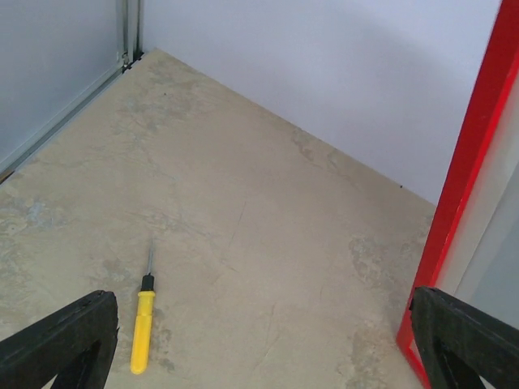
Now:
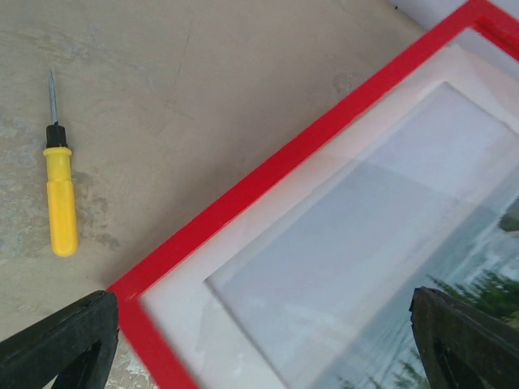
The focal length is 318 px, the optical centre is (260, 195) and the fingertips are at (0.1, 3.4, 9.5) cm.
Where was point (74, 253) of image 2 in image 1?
[143, 372]
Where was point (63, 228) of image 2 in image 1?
[140, 352]
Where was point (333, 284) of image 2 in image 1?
out of view
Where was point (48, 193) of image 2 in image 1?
[135, 324]
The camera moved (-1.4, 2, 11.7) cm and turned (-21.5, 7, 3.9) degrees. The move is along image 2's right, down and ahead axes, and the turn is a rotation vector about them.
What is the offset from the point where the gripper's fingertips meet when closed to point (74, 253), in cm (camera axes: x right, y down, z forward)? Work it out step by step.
Match in image 1: (143, 372)
Lens distortion: small
Without the rotation = (143, 372) rotated by (21.5, -7, -3.9) degrees = (122, 250)
Parallax in x = 122 − 74 = 48 px
Pixels from centre = 122 − 260 = -138 px
Depth = (focal length × move right − pixels from centre × move ahead) / parallax = (318 × (-1.4) − (-138) × 11.7) / 48 = (-445.2 − (-1614.6)) / 48 = 1169.4 / 48 = 24.4 cm
Right of the camera ≈ -14.5 cm
Down from the camera ≈ 4.4 cm
Offset = (right, down, depth) − fingertips = (-14.5, 4.4, 24.4) − (0.1, 3.4, 9.5) = (-14.6, 1.0, 14.9) cm
Would closing now pinch that exact spot? no
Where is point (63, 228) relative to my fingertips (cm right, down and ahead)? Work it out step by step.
Match in image 1: (140, 352)
Lens distortion: small
Without the rotation = (140, 352) rotated by (21.5, -7, -3.9) degrees = (116, 234)
Parallax in x = 116 − 63 = 53 px
Pixels from centre = 116 − 260 = -144 px
Depth = (focal length × move right − pixels from centre × move ahead) / parallax = (318 × (-1.4) − (-144) × 11.7) / 53 = (-445.2 − (-1684.8)) / 53 = 1239.6 / 53 = 23.4 cm
Right of the camera ≈ -14.7 cm
Down from the camera ≈ 2.5 cm
Offset = (right, down, depth) − fingertips = (-14.7, 2.5, 23.4) − (0.1, 3.4, 9.5) = (-14.8, -0.9, 13.9) cm
Would closing now pinch that exact spot? no
